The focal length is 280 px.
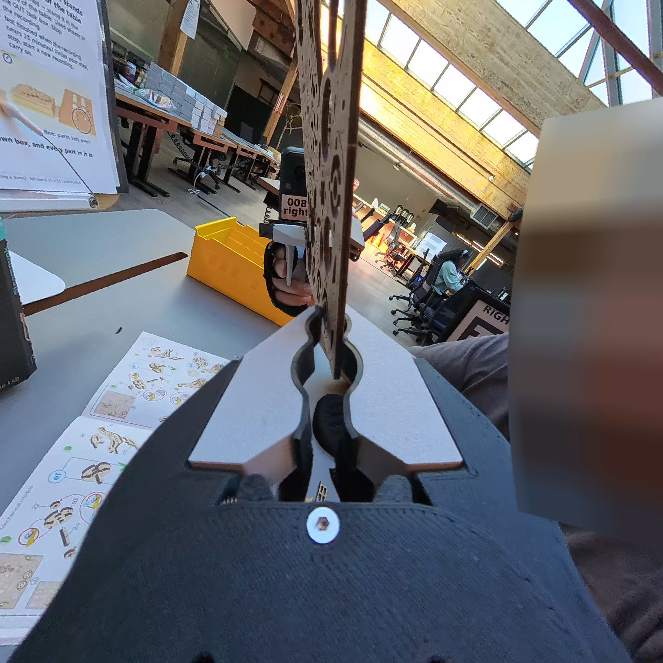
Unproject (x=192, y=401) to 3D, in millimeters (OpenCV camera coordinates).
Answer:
(-40, 20, 80)

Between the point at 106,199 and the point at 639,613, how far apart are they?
680mm

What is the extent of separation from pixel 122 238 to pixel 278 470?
65.8cm

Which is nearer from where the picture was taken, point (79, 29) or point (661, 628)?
point (661, 628)

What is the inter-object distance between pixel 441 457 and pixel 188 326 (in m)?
0.47

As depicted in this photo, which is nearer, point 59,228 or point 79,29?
point 79,29

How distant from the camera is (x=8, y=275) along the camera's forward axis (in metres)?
0.22

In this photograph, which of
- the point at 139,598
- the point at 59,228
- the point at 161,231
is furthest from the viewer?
the point at 161,231

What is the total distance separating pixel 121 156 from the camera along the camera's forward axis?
0.36 metres

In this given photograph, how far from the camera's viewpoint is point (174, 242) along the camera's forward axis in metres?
0.65

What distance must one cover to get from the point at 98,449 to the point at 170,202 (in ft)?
11.06

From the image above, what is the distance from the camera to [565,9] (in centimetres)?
402.7

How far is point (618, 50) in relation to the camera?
323.1cm

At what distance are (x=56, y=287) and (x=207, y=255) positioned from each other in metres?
0.23

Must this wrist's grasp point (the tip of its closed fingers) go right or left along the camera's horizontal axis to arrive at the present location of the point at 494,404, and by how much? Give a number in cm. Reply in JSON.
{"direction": "right", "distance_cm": 23.3}

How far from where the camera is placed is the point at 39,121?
26.7 centimetres

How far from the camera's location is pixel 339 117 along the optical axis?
0.302 feet

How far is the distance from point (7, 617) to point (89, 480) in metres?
0.08

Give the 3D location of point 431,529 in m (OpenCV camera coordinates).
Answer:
(0.018, 0.035, 0.050)

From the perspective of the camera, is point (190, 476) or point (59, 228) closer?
point (190, 476)

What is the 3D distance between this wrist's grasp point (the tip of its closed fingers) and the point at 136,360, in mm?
322

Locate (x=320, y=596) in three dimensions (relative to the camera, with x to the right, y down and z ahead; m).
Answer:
(-0.002, 0.040, 0.042)

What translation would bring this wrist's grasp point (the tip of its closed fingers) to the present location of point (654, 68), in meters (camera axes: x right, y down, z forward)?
(3.746, -3.038, 3.072)

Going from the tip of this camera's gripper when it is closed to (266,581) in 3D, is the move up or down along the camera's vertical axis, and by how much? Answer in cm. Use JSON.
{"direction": "down", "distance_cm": 5.4}

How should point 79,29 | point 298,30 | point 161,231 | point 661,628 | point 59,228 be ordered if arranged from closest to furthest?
point 298,30
point 661,628
point 79,29
point 59,228
point 161,231

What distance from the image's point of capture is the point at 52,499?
0.700 ft

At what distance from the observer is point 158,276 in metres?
0.52
